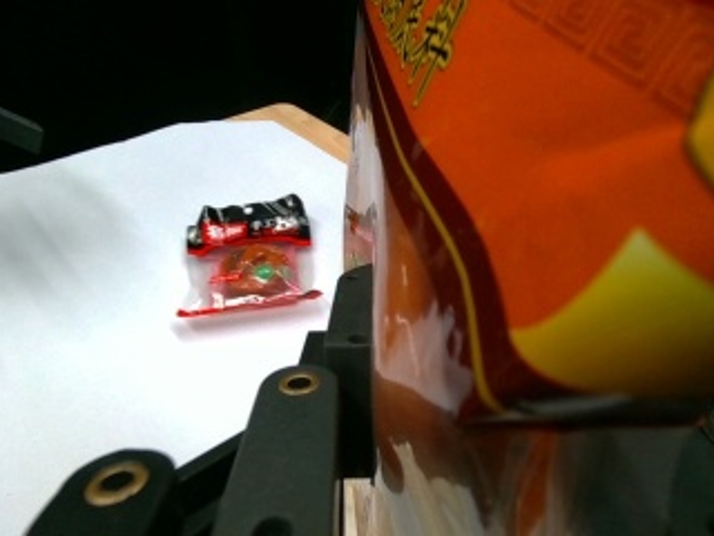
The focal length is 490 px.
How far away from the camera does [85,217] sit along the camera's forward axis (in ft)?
1.696

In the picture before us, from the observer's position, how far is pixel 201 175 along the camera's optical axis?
0.584m

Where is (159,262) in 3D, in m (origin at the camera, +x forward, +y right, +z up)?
(0.468, -0.184, 0.005)

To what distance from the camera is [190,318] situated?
0.415m

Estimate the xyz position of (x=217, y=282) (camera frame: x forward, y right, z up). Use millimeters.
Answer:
(419, -117, -12)

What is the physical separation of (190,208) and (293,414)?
497 mm

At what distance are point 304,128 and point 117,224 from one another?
29.4 centimetres

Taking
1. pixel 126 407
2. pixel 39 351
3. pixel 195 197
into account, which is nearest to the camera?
pixel 126 407

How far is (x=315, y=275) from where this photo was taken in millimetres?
456

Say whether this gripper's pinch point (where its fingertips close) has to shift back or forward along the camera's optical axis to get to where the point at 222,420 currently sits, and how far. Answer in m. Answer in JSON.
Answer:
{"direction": "forward", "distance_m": 0.232}

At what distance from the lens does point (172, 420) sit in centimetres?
34.3

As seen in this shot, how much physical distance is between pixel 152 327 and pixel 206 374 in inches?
2.77

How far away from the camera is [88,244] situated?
0.485m

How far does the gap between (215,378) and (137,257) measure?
0.170 m

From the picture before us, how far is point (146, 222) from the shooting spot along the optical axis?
1.682ft

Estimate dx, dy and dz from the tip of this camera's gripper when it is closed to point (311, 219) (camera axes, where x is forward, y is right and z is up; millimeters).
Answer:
(411, -64, 58)

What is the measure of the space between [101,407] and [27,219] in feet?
0.877

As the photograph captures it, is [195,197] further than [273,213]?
Yes

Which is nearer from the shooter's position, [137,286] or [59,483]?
[59,483]

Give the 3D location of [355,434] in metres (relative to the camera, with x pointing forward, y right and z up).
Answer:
(0.086, 0.000, -0.029)

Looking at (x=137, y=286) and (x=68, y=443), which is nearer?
(x=68, y=443)

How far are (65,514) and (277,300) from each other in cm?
35.9

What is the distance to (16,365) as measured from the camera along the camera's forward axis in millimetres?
379

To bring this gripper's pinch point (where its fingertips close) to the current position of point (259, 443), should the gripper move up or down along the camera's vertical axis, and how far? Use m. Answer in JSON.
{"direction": "down", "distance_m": 0.017}

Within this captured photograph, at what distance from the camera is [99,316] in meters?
0.416

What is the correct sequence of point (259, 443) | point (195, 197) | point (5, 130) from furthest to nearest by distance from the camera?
1. point (195, 197)
2. point (5, 130)
3. point (259, 443)

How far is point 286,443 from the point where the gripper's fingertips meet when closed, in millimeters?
55
